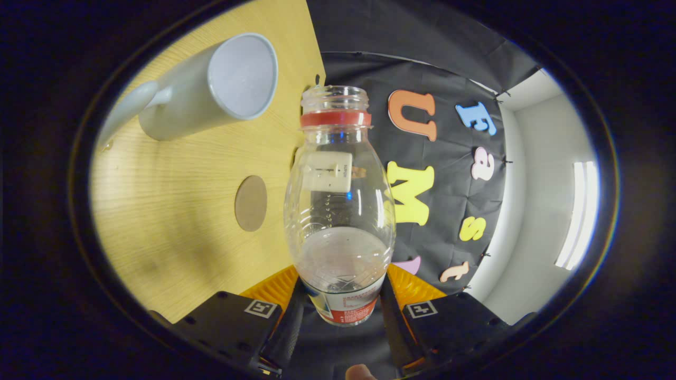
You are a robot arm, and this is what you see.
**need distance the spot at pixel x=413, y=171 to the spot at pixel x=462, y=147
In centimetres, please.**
45.9

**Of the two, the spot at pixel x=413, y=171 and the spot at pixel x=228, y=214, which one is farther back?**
spot at pixel x=413, y=171

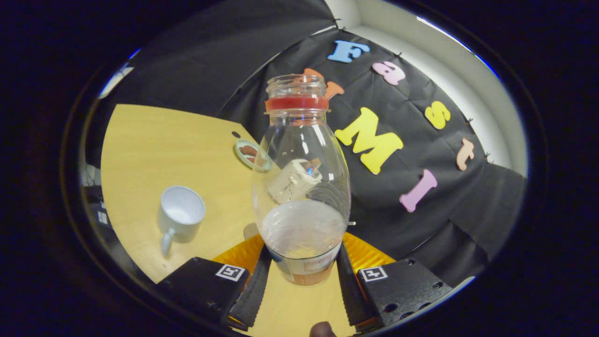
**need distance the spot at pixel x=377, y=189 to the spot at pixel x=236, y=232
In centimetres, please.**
74.3

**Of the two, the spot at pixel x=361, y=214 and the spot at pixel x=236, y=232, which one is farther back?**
spot at pixel x=361, y=214

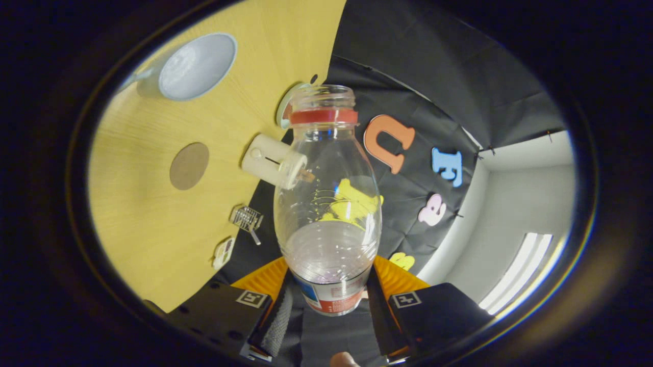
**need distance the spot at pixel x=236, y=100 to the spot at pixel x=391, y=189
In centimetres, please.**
92.3

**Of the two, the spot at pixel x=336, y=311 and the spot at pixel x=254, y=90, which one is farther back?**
spot at pixel x=254, y=90

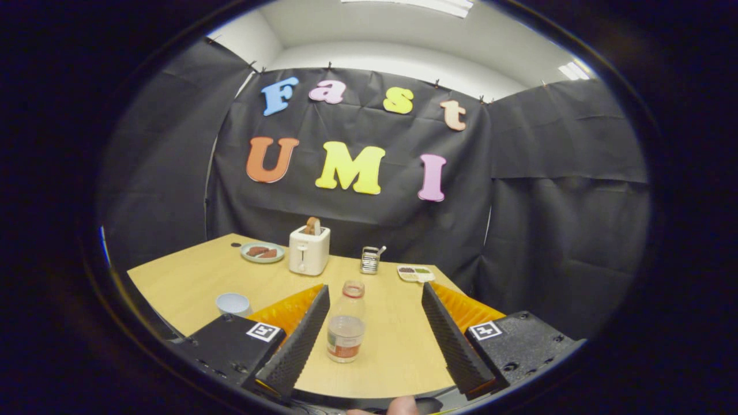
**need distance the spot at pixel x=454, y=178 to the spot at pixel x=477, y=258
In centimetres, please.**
56.7

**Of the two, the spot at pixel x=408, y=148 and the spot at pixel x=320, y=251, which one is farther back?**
spot at pixel x=408, y=148

